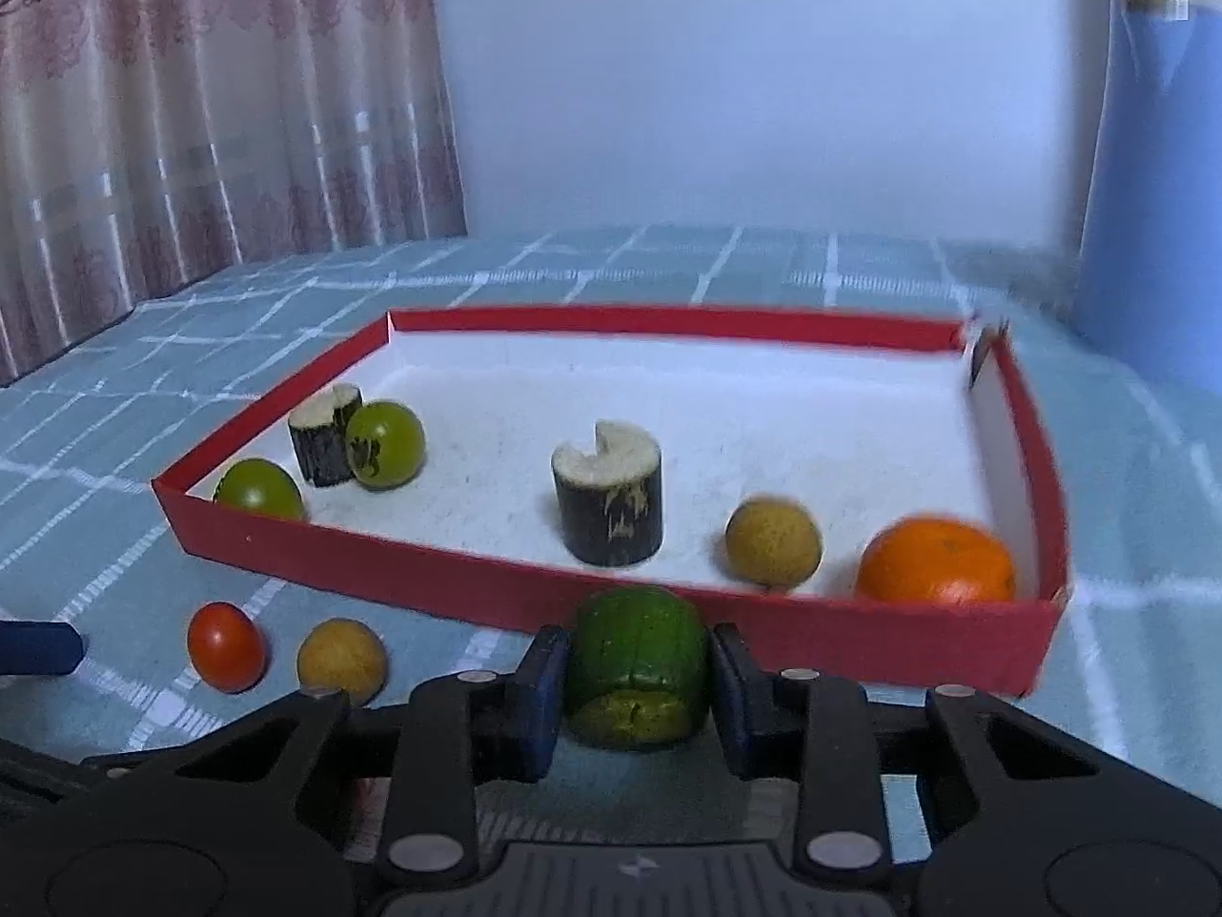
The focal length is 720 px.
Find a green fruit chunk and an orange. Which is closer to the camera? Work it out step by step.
Green fruit chunk: at (637, 669), depth ≈ 12.1 cm
Orange: at (937, 560), depth ≈ 17.2 cm
Comparison: 12.1 < 17.2
Answer: green fruit chunk
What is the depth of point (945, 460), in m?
0.265
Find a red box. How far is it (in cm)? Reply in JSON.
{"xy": [491, 576], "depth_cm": 19.2}
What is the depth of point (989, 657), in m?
0.160
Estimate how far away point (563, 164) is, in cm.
122.5
